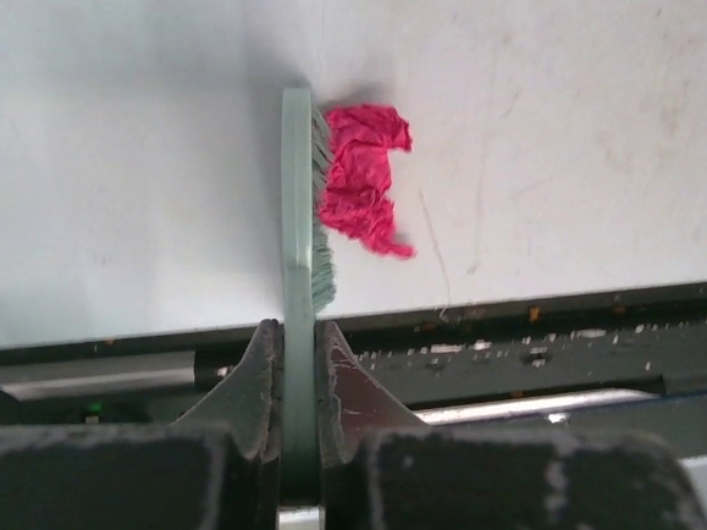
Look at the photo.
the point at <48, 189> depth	245 mm
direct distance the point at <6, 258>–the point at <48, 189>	44 mm
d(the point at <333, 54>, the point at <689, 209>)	238 mm
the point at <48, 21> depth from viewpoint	220 mm
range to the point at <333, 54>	252 mm
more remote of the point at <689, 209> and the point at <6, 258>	The point at <689, 209>
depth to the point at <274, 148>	263 mm
